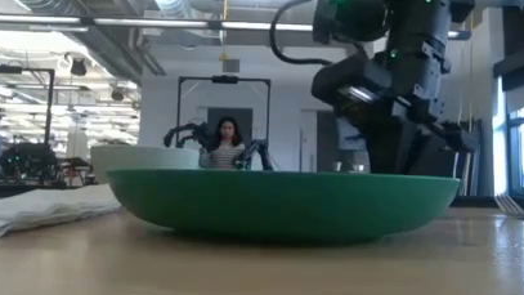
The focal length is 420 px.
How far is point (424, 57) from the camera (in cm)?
38.5
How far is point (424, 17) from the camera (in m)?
0.394
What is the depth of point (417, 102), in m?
0.400
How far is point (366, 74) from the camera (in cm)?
33.5
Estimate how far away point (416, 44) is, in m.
0.384
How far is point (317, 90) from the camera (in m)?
0.366
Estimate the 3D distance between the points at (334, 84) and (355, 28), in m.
0.099
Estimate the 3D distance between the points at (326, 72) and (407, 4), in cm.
11.9
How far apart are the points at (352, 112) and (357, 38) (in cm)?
7.9
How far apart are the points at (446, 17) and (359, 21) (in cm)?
8.0
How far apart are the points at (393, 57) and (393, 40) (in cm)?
1.9
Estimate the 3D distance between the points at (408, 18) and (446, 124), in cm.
11.2
